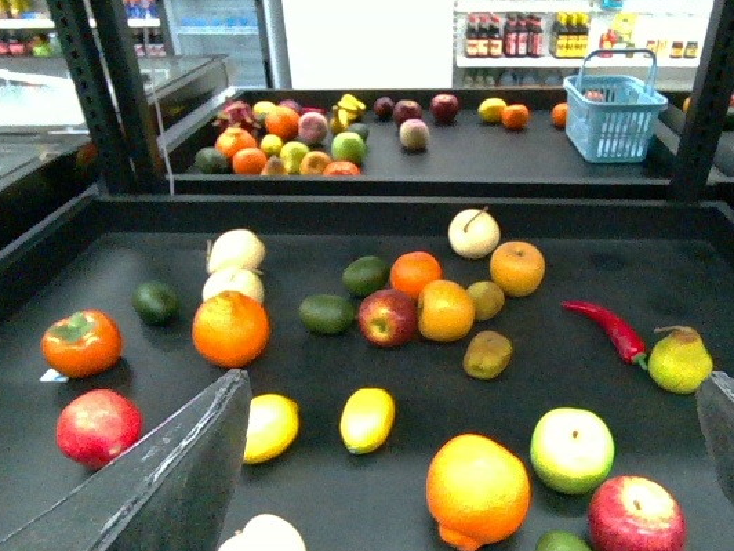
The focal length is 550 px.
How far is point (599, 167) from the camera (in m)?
1.496
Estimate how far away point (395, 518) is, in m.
0.548
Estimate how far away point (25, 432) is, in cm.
64.0
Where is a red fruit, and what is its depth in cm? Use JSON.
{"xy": [97, 426], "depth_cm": 56.3}
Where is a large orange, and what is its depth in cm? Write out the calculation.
Position in the image: (478, 490)
Edge pixels: (457, 437), (497, 541)
Size in the image = sqrt((497 - 457)^2 + (541 - 437)^2) = 111 px
Real size ≈ 9.7 cm
Distance = focal length * real size / size in the image = 550 * 9.7 / 111 = 48.1 cm
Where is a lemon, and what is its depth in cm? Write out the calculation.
Position in the image: (271, 426)
Edge pixels: (269, 460), (278, 393)
Size in the image = sqrt((278 - 269)^2 + (460 - 393)^2) = 68 px
Real size ≈ 7.3 cm
Distance = focal length * real size / size in the image = 550 * 7.3 / 68 = 59.0 cm
